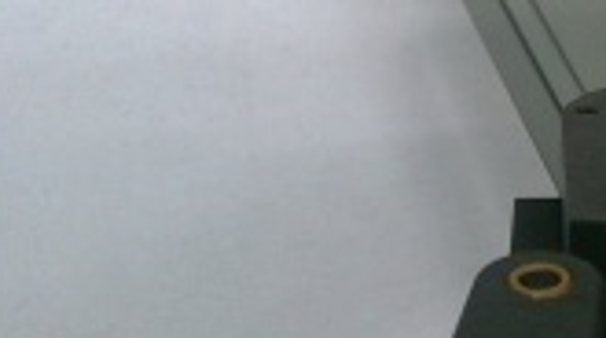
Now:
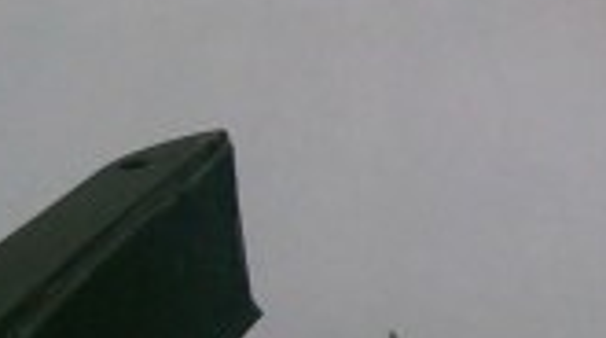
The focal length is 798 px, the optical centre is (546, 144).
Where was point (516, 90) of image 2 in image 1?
out of view
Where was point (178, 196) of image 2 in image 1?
on the gripper
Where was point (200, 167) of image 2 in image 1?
on the gripper
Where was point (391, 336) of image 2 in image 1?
out of view
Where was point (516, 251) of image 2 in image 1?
out of view
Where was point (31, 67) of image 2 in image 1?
out of view
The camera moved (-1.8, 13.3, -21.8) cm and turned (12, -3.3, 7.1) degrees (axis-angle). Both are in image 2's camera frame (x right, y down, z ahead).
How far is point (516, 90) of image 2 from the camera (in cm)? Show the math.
In image 1: out of view, so can't triangulate
Depth ≈ 25.7 cm
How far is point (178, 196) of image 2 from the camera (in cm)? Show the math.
In image 1: it moves with the camera, so can't triangulate
Depth ≈ 7.8 cm
